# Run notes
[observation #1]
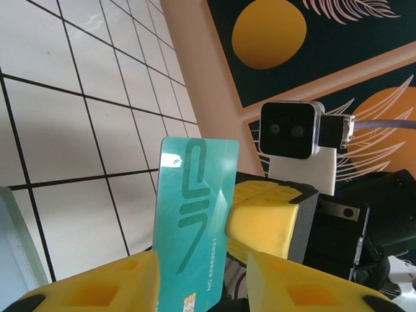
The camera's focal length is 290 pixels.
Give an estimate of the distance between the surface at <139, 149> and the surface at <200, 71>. 413 mm
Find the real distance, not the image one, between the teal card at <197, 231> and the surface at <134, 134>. 313 mm
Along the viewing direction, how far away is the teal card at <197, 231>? 122 mm
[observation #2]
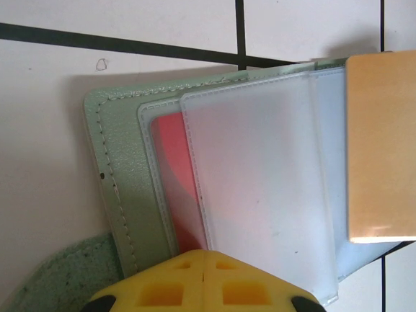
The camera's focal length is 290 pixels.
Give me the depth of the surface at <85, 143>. 79 mm
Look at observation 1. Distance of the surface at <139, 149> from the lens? 410 mm
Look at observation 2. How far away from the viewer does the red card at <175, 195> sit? 86 mm
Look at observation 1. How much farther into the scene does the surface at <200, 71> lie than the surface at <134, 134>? 343 mm
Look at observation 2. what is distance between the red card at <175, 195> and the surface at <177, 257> 19 mm
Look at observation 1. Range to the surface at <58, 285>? 68 mm
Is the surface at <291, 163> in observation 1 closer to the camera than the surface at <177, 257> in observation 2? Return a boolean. false
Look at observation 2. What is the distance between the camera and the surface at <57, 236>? 76 mm
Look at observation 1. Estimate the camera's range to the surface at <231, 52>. 736 mm
